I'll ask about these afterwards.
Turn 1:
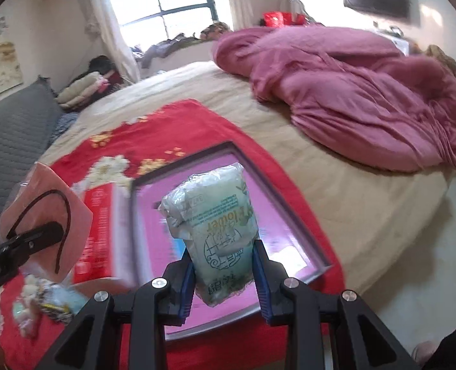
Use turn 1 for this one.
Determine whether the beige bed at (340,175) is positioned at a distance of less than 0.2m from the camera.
no

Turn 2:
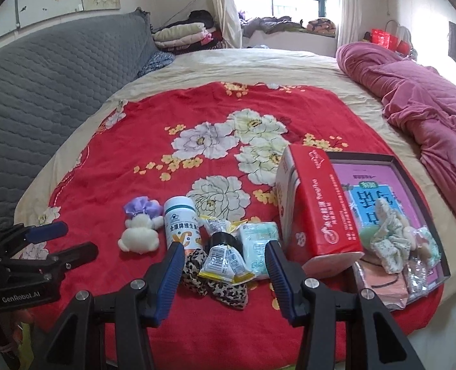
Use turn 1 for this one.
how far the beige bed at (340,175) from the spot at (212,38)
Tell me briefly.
Close to 3.01m.

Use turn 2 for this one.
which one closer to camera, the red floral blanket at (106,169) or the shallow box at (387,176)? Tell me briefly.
The closer one is the shallow box.

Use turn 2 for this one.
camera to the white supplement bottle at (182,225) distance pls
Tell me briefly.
The depth is 0.25m.

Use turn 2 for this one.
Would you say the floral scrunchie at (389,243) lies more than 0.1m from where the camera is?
yes

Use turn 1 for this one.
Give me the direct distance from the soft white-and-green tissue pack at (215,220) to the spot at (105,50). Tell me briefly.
~3.04m

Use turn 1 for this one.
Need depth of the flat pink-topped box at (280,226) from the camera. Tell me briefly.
0.27m.

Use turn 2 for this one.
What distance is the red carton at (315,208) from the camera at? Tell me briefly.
I'd estimate 0.21m.

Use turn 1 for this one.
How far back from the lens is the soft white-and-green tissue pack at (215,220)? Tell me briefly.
About 0.10m.

